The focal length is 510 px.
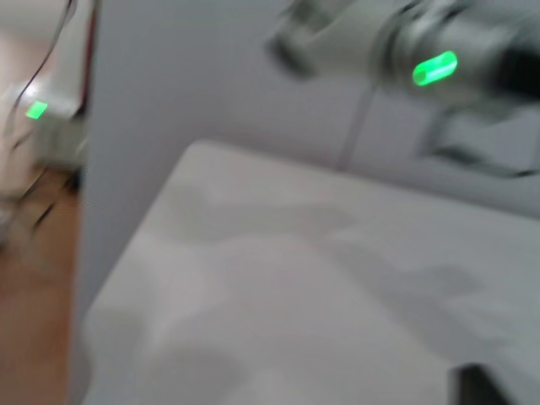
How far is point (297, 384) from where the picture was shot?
1.170 ft

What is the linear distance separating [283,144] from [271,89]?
7.9 centimetres

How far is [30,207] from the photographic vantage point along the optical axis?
5.361 ft

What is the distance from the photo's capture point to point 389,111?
2.242 ft

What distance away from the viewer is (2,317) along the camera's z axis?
1238mm

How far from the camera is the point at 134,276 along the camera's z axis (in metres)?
0.406

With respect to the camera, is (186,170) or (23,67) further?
(23,67)

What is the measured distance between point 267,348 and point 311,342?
0.125 feet

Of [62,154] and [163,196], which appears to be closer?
[163,196]

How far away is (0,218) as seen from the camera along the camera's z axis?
58.04 inches

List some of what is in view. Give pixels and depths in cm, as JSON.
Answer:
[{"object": "brown floor", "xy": [34, 321], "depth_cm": 125.5}]

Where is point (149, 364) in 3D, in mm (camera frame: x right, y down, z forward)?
(-83, 105, 338)

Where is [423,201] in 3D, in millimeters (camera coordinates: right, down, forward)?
(196, -4, 682)

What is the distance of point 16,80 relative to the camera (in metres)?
2.422

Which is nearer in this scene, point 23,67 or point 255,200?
point 255,200

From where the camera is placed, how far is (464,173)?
71.7cm

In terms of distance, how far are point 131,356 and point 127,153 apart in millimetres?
470

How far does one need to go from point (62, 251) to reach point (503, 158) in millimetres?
1238
